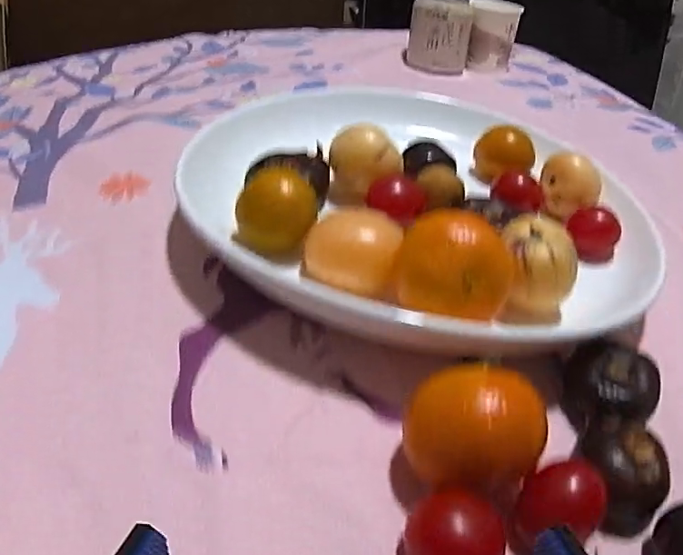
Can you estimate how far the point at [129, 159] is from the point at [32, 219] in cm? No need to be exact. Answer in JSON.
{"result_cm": 8}
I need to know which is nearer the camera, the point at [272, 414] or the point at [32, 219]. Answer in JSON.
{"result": "point at [272, 414]"}
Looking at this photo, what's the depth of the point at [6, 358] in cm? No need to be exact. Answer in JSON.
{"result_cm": 20}
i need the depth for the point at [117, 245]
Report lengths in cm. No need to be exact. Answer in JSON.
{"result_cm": 27}
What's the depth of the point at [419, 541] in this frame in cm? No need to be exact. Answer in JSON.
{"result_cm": 14}
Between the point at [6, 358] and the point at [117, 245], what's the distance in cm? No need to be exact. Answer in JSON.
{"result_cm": 9}
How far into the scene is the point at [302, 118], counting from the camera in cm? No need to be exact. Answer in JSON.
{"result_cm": 36}
